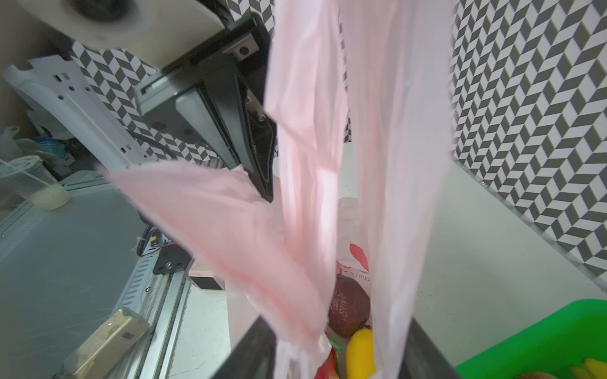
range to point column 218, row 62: 13.3 cm.
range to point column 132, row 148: 36.5 cm.
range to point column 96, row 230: 53.6 cm.
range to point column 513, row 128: 45.8 cm.
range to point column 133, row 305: 39.3 cm.
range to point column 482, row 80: 50.7 cm.
